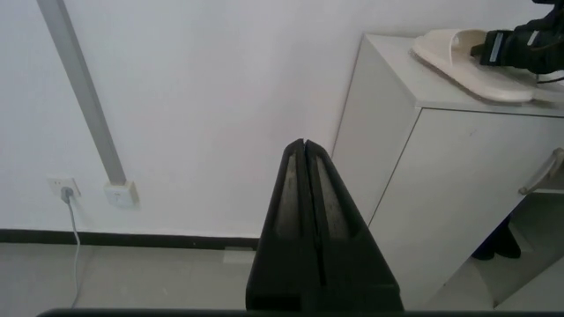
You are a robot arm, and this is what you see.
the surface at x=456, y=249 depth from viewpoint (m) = 0.55
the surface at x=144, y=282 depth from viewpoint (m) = 0.77
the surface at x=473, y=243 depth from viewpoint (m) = 0.53
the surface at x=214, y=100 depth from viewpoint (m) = 0.58
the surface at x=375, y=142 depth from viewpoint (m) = 0.44
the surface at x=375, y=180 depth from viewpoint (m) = 0.44
